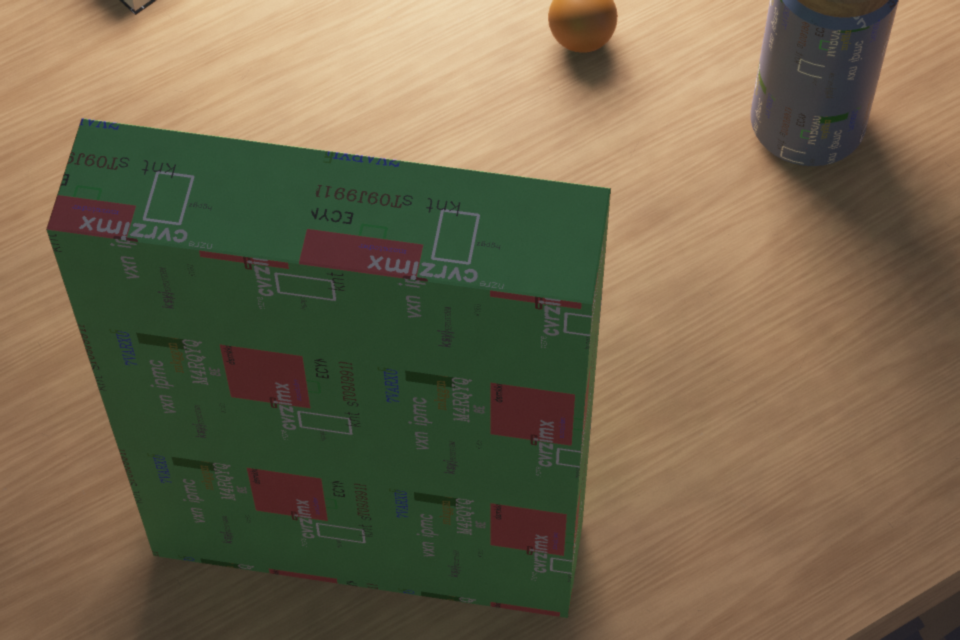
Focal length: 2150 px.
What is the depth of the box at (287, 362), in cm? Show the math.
True size ~ 21.3 cm
Opposite edges: (81, 335), (592, 403)
Size in the image = sqrt((592 - 81)**2 + (403 - 335)**2) = 516 px
Depth = focal length * true size / size in the image = 2150 * 21.3 / 516 = 88.8 cm
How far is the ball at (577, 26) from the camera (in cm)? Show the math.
True size ~ 3.8 cm
Opposite edges: (549, 26), (616, 26)
Size in the image = 616 - 549 = 67 px
Depth = focal length * true size / size in the image = 2150 * 3.8 / 67 = 121.9 cm
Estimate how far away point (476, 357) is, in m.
0.848
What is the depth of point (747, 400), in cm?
112.1
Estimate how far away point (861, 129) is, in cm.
118.0
